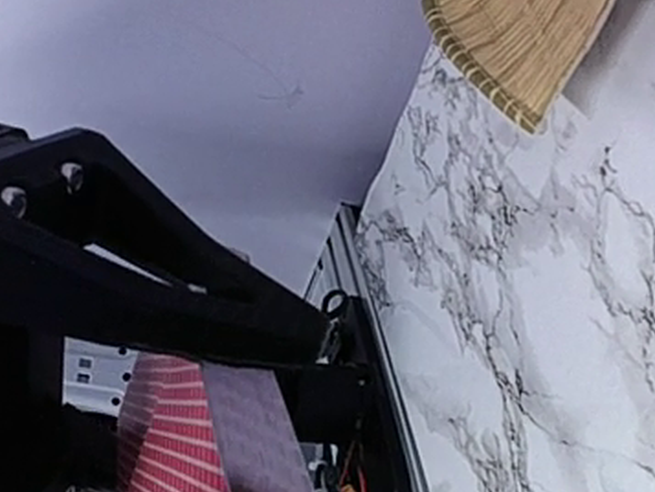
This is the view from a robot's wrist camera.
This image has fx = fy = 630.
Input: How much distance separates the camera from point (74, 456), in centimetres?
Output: 15.9
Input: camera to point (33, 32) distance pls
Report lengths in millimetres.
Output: 481
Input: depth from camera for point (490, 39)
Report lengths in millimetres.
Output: 350
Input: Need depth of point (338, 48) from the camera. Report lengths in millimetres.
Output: 536
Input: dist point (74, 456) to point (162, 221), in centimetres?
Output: 7.9
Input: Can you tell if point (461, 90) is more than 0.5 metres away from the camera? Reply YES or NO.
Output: NO
